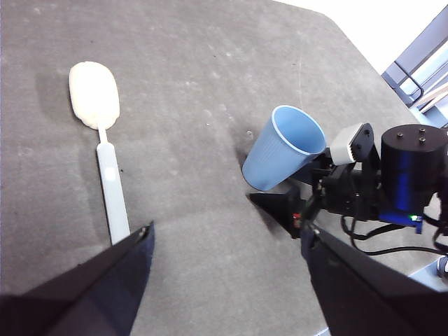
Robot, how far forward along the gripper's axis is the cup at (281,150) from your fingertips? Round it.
26 centimetres

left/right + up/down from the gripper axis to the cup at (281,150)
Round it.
6 centimetres to the right / 4 centimetres down

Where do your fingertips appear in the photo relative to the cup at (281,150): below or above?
below

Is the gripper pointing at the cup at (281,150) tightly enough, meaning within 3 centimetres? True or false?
false

